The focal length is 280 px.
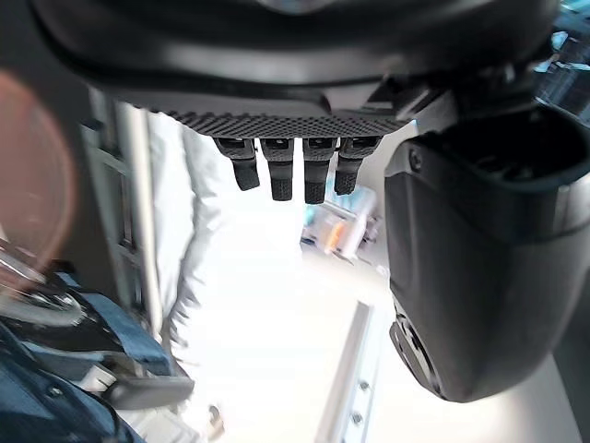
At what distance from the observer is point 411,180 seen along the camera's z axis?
0.215ft

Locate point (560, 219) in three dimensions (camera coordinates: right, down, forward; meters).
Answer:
(0.044, -0.002, 0.049)

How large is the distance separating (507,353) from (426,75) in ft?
0.196

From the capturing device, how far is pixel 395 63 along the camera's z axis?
0.170ft

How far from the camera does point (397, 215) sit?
0.075 metres

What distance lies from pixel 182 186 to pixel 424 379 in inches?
19.18

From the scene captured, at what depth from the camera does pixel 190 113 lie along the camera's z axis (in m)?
0.064

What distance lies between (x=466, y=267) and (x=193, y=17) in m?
0.068

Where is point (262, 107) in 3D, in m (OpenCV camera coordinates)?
(-0.010, -0.027, 0.060)

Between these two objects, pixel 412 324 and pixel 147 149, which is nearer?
pixel 412 324

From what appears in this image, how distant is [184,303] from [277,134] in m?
0.670

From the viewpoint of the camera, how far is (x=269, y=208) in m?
0.693

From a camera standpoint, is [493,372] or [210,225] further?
[210,225]

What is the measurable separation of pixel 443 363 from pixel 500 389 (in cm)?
1.4

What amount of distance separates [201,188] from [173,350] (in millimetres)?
426

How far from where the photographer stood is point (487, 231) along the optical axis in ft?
0.174

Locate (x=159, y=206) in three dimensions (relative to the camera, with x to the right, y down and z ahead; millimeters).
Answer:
(-255, -43, 479)

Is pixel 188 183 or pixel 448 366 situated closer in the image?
pixel 448 366

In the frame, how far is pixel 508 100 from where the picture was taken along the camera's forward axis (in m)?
0.054

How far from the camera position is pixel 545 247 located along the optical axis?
5.1 cm

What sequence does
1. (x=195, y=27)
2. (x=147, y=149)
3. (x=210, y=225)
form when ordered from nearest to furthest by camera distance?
(x=195, y=27) < (x=147, y=149) < (x=210, y=225)

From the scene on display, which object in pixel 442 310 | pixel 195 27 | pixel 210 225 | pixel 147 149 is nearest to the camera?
pixel 195 27

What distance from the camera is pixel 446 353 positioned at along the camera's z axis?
0.068 metres
